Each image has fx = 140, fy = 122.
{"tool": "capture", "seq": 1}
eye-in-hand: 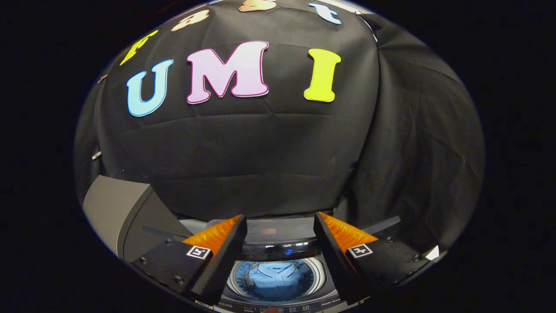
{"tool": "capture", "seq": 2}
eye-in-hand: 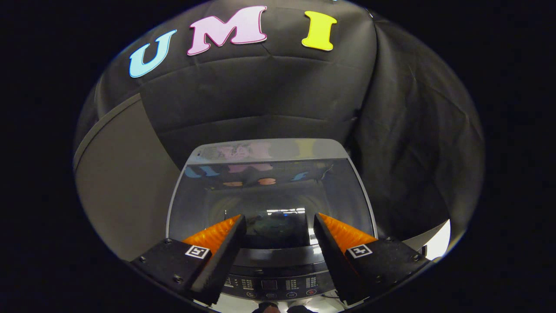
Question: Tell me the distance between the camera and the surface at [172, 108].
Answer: Around 0.511 metres.

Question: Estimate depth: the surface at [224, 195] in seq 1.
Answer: Around 0.754 metres.

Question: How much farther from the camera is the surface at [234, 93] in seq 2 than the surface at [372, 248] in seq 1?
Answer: 0.483 metres.

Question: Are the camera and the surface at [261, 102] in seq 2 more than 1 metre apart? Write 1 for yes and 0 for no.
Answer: 0

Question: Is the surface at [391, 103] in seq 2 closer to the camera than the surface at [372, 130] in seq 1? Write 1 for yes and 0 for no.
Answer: 1

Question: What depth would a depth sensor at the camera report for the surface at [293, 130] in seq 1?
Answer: Around 0.626 metres.

